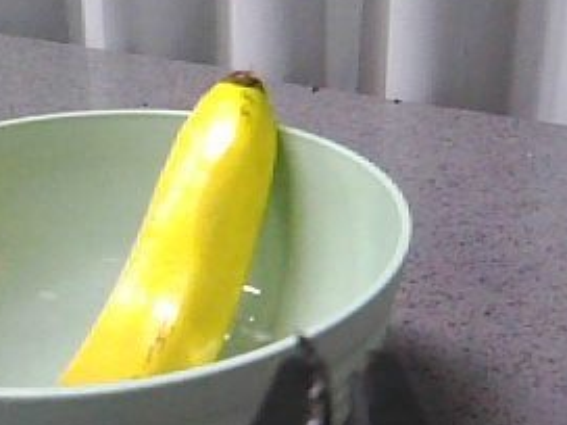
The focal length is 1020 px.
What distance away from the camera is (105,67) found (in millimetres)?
815

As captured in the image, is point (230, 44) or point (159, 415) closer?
point (159, 415)

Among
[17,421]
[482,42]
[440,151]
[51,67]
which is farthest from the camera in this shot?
[51,67]

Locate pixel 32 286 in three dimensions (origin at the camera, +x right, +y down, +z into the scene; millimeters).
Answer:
(-98, 29, 407)

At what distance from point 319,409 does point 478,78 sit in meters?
0.650

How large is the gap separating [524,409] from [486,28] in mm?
376

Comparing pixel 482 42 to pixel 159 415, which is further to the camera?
pixel 482 42

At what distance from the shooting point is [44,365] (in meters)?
0.391

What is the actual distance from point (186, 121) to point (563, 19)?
0.371 m

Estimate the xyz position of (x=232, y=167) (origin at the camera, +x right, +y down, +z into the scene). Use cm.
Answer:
(-1.9, -1.7, 37.7)

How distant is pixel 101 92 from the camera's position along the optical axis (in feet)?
2.468

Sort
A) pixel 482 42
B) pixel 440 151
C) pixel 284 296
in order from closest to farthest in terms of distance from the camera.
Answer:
1. pixel 284 296
2. pixel 440 151
3. pixel 482 42

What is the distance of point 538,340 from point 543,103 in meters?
0.304

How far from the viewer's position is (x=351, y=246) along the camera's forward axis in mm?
363

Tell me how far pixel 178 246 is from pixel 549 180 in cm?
31.0

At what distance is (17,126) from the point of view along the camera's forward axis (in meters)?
0.405

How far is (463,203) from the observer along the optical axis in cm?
57.4

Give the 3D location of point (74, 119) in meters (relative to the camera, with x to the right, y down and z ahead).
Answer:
(-0.084, -0.037, 0.411)

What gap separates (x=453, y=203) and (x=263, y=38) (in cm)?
26.8

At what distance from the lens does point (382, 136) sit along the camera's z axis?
2.210ft

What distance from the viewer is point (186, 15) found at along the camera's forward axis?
0.815 metres

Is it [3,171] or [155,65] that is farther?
[155,65]

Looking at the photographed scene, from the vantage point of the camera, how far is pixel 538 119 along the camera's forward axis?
714 millimetres
